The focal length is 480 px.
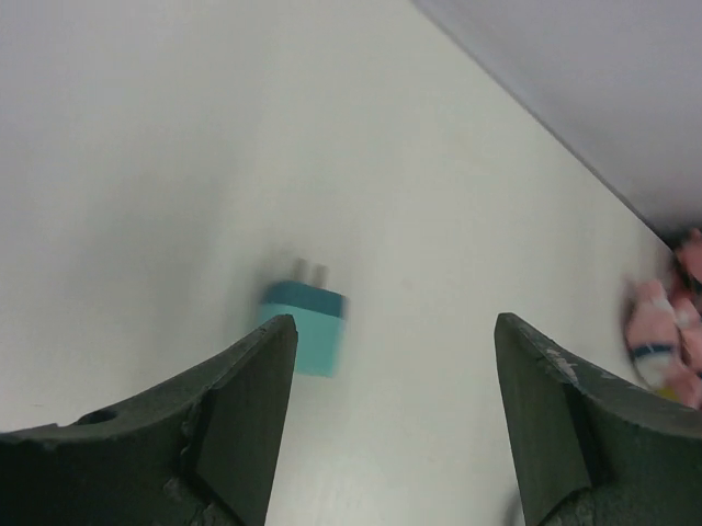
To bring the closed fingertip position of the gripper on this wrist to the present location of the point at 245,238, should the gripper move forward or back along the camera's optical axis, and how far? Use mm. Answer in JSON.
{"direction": "forward", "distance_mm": 118}

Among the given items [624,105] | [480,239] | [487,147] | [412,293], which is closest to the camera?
[412,293]

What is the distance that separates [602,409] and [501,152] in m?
0.38

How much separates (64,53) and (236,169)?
9.1cm

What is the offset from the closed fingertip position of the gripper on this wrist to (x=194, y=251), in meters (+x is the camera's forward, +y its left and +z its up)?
(0.102, 0.093, 0.025)

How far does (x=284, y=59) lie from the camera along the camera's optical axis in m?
0.30

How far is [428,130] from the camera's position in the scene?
0.36 m

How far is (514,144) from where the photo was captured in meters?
0.43

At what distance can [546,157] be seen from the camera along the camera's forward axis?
0.46m

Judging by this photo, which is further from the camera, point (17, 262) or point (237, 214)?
point (237, 214)

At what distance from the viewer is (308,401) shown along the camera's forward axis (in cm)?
27.1

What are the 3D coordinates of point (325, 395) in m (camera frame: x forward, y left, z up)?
(0.278, 0.014, -0.077)

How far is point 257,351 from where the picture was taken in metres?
0.11

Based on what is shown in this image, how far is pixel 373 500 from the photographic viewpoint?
0.28 metres

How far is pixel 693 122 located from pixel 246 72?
1.409ft

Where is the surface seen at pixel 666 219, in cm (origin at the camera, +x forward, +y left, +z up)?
(59.8, -42.8, 5.9)

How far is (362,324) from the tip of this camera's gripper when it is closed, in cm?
15.3

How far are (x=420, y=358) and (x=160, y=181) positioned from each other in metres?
0.19

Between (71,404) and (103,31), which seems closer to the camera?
(71,404)

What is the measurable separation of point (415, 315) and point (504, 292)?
10.3cm

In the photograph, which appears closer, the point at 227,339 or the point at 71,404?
the point at 71,404

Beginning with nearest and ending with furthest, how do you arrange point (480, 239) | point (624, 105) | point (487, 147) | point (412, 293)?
point (412, 293) < point (480, 239) < point (487, 147) < point (624, 105)

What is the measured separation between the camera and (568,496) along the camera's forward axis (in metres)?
0.08

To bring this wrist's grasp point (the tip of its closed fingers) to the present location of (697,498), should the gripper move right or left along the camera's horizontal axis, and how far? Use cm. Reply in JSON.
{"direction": "right", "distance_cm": 2.5}

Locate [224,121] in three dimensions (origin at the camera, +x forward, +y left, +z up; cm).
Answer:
(27.1, 6.9, 7.9)

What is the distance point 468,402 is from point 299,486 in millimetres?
141

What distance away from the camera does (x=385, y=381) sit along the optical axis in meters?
0.30
